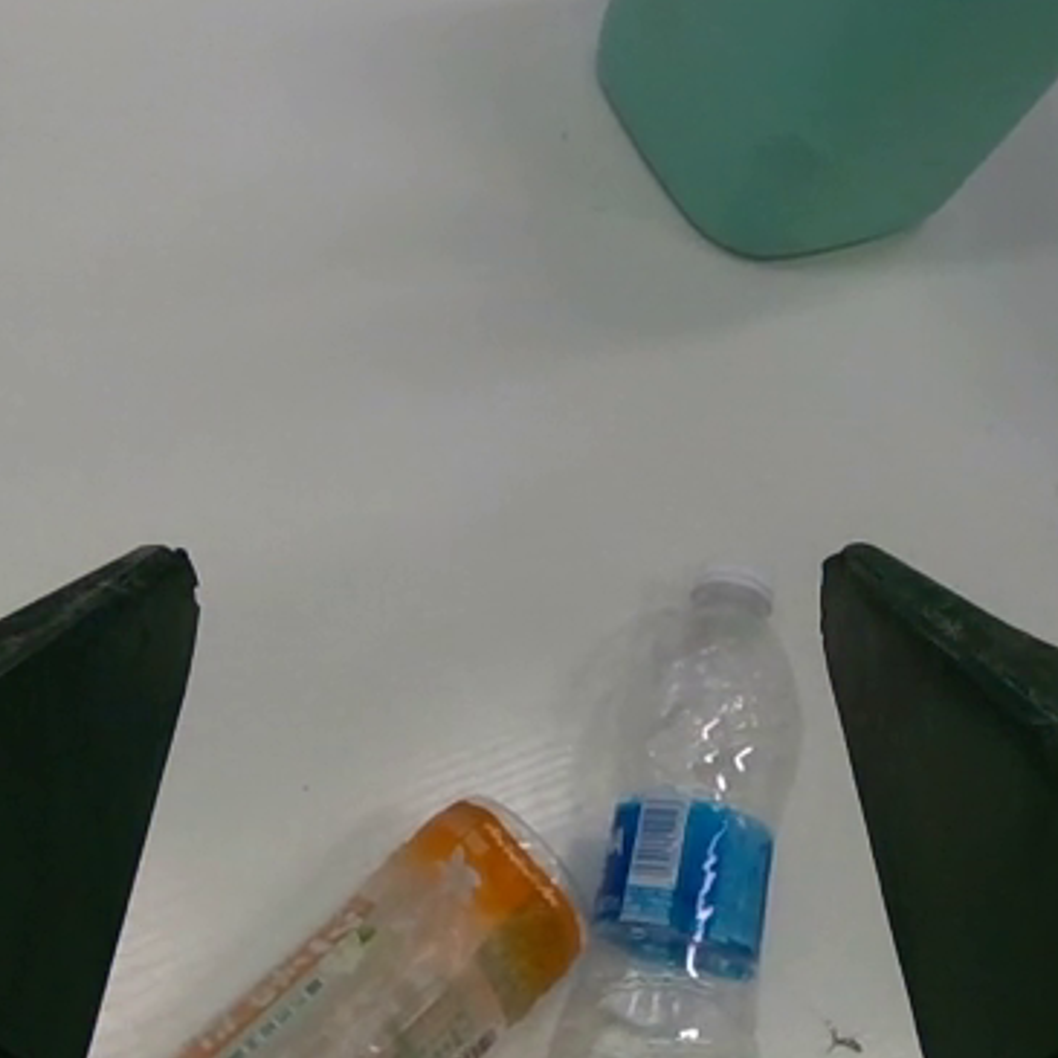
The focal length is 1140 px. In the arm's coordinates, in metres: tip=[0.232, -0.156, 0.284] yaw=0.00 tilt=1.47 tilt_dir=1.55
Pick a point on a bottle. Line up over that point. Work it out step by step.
Bottle: at (656, 1030)
Spot straight below the gripper: (336, 911)
Gap right in the picture ≈ 0.104 m
Gap up in the picture ≈ -0.030 m
Picture right, in the arm's axes = (cos(yaw), sin(yaw)) = (cos(0.00), sin(0.00)) = (1.000, 0.000)
Picture up, in the arm's axes = (-sin(yaw), cos(yaw)) = (0.000, 1.000)
Move = gap right * picture right + gap up * picture up = 0.104 * (1.000, 0.000) + (-0.030) * (0.000, 1.000) = (0.104, -0.030) m
New position = tip + move = (0.232, -0.156) + (0.104, -0.030) = (0.336, -0.186) m
Distance to move = sqrt(0.104^2 + (-0.030)^2) = 0.108 m
Lined up before moving (within 0.02 m)? 0.108 >= 0.02, so no
